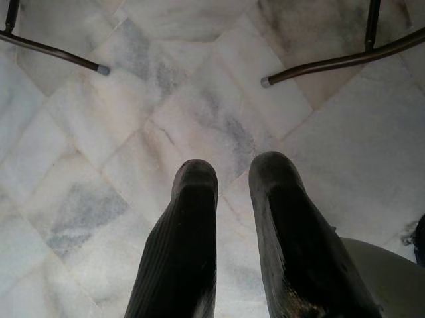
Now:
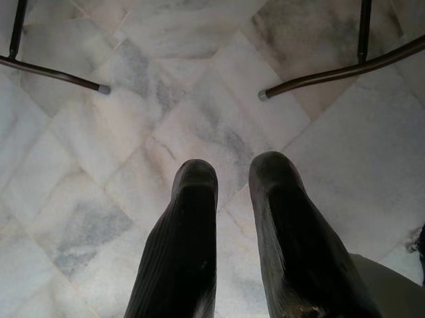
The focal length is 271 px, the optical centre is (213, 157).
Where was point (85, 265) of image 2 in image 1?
[79, 247]
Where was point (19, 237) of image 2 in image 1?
[13, 217]
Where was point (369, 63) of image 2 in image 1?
[376, 51]
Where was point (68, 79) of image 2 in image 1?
[67, 57]
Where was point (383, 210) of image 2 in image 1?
[381, 202]
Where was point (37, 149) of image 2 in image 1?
[33, 128]
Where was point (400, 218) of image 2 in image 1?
[397, 211]
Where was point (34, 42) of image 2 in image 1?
[32, 18]
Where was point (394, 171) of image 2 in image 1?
[394, 164]
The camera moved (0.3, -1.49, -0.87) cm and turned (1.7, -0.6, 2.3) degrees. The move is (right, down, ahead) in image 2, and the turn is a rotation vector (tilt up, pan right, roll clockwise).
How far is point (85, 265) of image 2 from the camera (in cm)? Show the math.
In image 1: (79, 247)
Lens distortion: small
With the camera's turn undone = (79, 247) rotated by (-1.7, 0.6, -2.3) degrees = (85, 261)
Disparity in y = 261 - 265 = -4 px, too small to triangulate
Depth ~ 70.7 cm
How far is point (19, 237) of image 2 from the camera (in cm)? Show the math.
In image 1: (13, 217)
Lens distortion: small
With the camera's turn undone = (13, 217) rotated by (-1.7, 0.6, -2.3) degrees = (19, 233)
Disparity in y = 233 - 237 = -4 px, too small to triangulate
Depth ~ 76.2 cm
